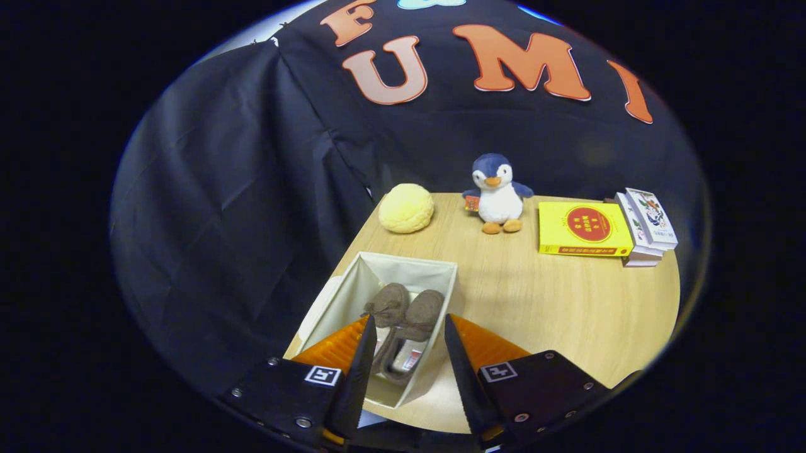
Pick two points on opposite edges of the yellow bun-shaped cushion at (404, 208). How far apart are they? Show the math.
Real span ≈ 16.1 cm
Opposite edges: (378, 210), (434, 206)
Span in the image = sqrt((434 - 378)^2 + (210 - 206)^2) = 56 px
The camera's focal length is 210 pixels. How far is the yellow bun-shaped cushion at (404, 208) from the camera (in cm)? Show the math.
Depth = focal length * real span / span in the image = 210 * 16.1 / 56 = 60.4 cm
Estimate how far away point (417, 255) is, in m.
0.566
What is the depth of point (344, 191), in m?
0.954
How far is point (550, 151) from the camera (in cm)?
50.1
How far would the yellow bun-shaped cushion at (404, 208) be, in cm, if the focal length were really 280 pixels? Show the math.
Depth = focal length * real span / span in the image = 280 * 16.1 / 56 = 80.5 cm
